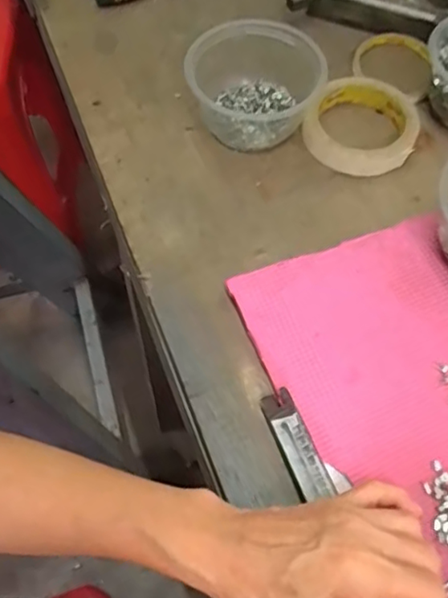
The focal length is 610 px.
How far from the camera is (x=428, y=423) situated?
41.0 centimetres

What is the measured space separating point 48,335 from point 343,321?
85.7 centimetres

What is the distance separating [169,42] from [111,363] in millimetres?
551

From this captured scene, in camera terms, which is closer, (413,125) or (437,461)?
(437,461)

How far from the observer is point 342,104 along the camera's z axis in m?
0.556

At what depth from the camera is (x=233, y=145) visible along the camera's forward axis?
52.5 centimetres

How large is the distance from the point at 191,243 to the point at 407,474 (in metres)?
0.230

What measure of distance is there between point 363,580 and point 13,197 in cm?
70.5

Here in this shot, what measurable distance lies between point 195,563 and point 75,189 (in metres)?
0.957

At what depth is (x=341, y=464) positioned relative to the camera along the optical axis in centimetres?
39.5

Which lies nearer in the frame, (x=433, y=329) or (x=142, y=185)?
(x=433, y=329)

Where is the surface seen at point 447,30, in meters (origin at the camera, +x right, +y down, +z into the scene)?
(0.192, -0.230, 0.525)

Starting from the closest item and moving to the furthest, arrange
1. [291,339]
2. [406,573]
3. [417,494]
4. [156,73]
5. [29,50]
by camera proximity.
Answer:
[406,573] → [417,494] → [291,339] → [156,73] → [29,50]

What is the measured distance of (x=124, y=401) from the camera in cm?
95.8

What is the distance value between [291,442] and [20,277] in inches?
28.70

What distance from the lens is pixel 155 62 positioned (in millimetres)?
572

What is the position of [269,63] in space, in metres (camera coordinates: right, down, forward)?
(0.044, -0.230, 0.591)

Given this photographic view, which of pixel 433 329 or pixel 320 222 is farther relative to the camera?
pixel 320 222

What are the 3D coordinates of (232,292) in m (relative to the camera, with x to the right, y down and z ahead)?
(0.006, -0.005, 0.452)

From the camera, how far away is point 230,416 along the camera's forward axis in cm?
41.8

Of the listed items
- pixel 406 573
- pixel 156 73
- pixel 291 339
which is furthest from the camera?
pixel 156 73

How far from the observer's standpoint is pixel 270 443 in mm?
413

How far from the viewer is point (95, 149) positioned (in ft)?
1.713
